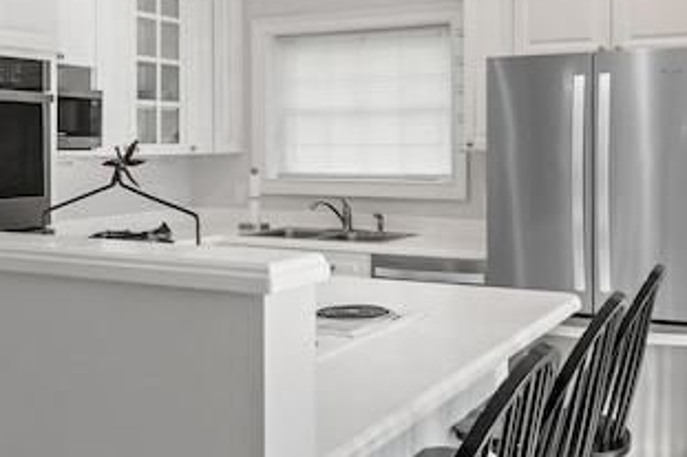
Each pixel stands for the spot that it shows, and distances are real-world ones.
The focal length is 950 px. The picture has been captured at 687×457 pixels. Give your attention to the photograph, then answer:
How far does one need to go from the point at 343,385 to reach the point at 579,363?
0.49 metres

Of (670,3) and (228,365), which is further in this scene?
(670,3)

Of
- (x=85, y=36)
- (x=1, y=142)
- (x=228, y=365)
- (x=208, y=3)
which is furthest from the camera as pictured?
(x=208, y=3)

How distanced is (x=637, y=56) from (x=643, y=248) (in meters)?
0.75

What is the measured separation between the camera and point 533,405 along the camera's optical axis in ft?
5.44

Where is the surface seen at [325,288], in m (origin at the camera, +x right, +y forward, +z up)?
(-0.06, 2.94, -0.18)

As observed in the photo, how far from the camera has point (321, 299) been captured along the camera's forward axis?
2.76m

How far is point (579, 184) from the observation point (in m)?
3.84

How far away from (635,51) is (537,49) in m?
0.73

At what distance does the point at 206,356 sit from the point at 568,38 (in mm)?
3388

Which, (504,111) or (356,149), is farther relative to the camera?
(356,149)

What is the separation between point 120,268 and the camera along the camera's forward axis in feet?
4.55

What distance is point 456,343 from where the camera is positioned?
217cm

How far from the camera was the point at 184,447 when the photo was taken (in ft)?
4.49

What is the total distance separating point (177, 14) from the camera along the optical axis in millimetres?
4993

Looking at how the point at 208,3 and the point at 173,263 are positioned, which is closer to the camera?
the point at 173,263

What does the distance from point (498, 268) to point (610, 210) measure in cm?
52

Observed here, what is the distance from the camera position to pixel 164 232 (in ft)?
16.3

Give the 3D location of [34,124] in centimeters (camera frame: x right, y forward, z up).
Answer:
(-126, 381, 42)

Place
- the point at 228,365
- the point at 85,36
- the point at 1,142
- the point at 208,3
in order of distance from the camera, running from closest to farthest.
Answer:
the point at 228,365 → the point at 1,142 → the point at 85,36 → the point at 208,3

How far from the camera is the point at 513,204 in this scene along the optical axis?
156 inches

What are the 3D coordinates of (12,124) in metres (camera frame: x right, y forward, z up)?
(-1.31, 3.70, 0.41)

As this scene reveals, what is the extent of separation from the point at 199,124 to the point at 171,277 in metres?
3.96
